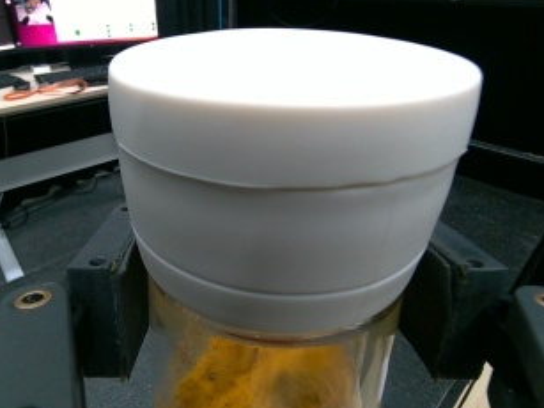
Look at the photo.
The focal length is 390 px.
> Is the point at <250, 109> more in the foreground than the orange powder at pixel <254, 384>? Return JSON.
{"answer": true}
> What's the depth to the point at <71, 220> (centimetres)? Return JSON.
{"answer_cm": 180.1}
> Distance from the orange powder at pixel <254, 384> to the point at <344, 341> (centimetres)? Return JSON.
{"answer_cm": 1.7}
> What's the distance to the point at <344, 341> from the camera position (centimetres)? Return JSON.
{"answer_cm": 6.7}
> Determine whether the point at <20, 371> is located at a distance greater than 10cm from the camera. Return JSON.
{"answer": false}
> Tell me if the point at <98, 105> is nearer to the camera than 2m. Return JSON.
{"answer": true}
